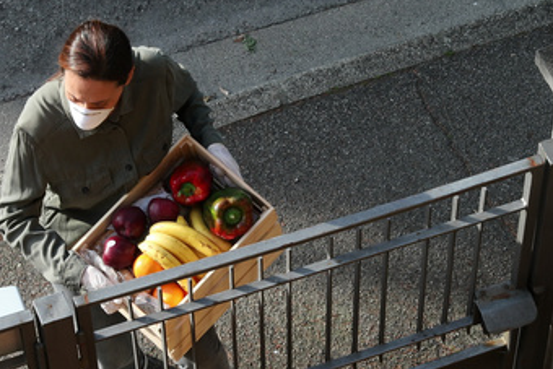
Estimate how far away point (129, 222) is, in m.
4.25
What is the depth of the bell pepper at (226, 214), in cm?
425.4
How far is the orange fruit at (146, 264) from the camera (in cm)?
412.9
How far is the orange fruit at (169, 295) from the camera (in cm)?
401.6
